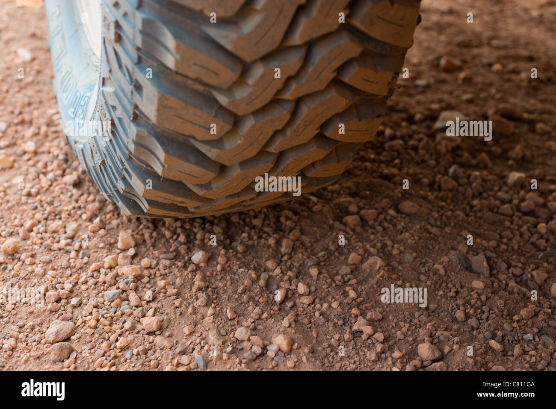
[INFO] longest side of the tread block at pixel (x=246, y=134): 78 mm.
[INFO] the tread block at pixel (x=246, y=134) distance to camera: 637 mm.
